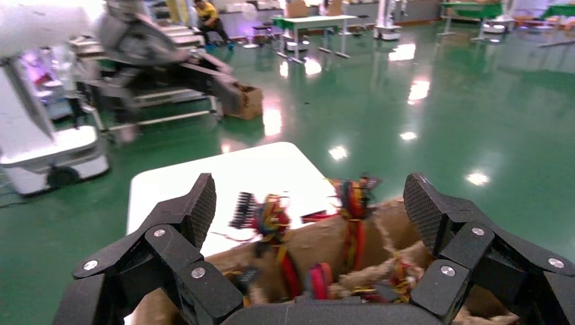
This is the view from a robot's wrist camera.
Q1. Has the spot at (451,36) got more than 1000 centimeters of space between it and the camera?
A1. no

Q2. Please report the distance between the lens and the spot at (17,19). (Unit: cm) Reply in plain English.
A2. Relative to the camera, the spot at (17,19) sits at a depth of 43.3 centimeters.

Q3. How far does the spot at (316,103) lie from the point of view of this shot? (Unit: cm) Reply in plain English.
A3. From where the picture was taken, the spot at (316,103) is about 321.0 centimeters away.

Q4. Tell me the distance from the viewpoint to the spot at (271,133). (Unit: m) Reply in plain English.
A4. In camera coordinates, the spot at (271,133) has a depth of 2.644 meters.

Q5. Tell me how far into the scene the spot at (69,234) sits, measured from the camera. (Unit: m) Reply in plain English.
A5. The spot at (69,234) is at a depth of 1.636 meters.

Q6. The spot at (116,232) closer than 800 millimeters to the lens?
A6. no

